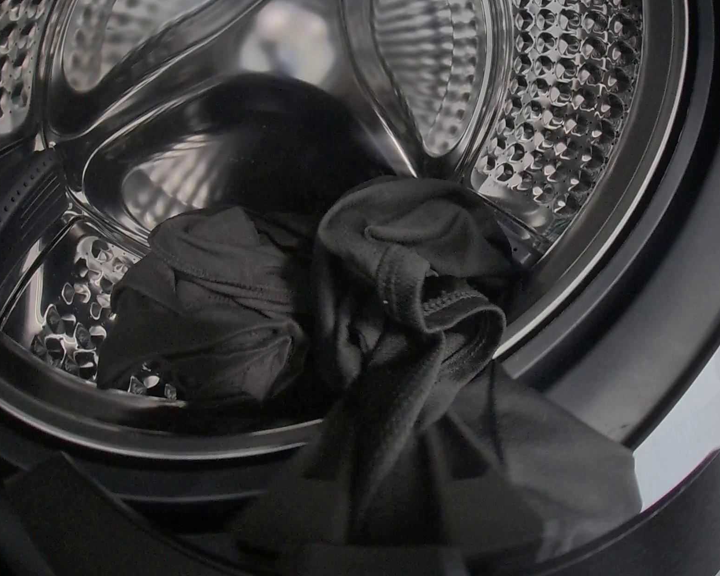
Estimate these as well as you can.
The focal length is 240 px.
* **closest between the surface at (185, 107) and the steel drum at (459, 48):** surface at (185, 107)
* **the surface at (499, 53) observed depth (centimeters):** 17.3
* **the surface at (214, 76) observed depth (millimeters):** 131
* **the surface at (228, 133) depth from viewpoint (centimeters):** 17.9
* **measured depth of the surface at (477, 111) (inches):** 9.3
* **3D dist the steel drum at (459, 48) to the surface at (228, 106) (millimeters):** 254
